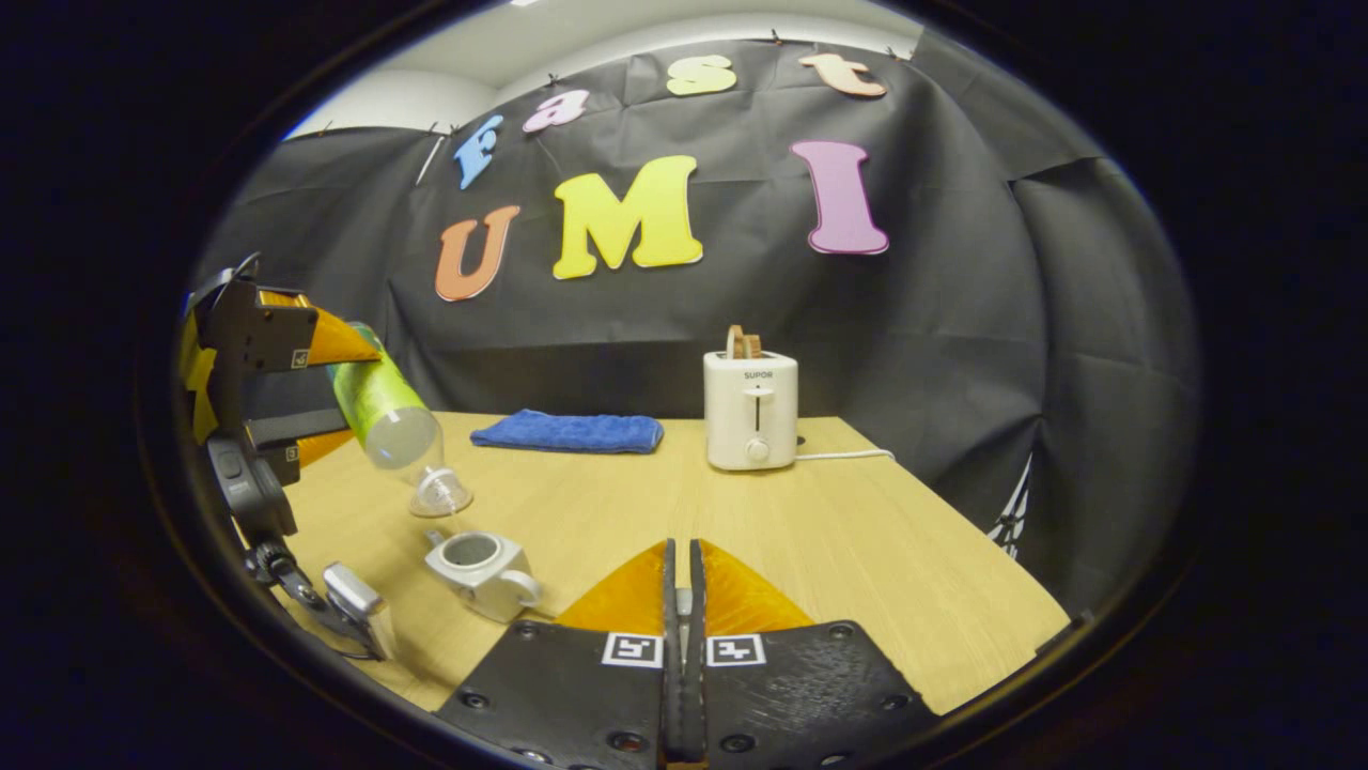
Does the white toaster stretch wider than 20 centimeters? no
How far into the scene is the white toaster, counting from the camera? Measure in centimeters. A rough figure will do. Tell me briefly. About 42 centimeters.
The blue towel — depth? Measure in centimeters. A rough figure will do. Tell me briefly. 57 centimeters, roughly.
